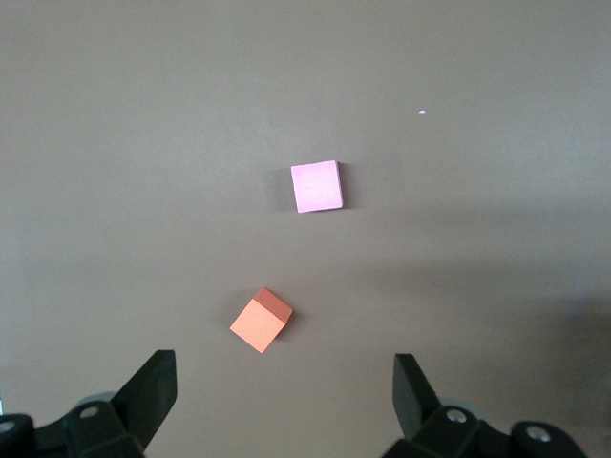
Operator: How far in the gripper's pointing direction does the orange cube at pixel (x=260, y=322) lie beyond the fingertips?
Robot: about 35.5cm
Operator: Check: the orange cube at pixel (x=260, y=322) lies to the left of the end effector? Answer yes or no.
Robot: yes
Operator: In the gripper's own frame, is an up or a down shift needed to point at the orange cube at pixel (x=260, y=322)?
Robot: down
